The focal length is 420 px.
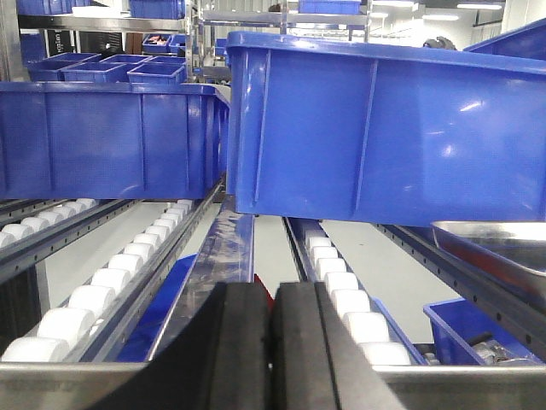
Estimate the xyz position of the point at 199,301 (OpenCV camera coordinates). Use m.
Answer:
(-0.040, 0.072, 0.265)

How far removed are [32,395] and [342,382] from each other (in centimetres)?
14.9

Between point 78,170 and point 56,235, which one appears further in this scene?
point 78,170

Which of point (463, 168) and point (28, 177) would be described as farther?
point (28, 177)

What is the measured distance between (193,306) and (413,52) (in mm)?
295

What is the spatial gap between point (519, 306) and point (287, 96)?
10.02 inches

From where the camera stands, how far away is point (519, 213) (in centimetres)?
43.4

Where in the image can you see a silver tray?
(498, 247)

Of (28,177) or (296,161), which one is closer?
(296,161)

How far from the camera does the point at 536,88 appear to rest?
1.334 feet

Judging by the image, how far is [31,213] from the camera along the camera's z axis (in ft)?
2.104

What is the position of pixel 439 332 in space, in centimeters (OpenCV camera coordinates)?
(43.0, 35.6, 103.1)

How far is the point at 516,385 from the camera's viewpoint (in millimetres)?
173

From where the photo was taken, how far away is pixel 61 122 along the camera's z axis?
0.606m

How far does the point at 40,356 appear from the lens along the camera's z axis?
0.222m

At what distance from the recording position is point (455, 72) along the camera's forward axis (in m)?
0.398

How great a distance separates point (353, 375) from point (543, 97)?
0.440 metres

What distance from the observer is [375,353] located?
23.7 cm
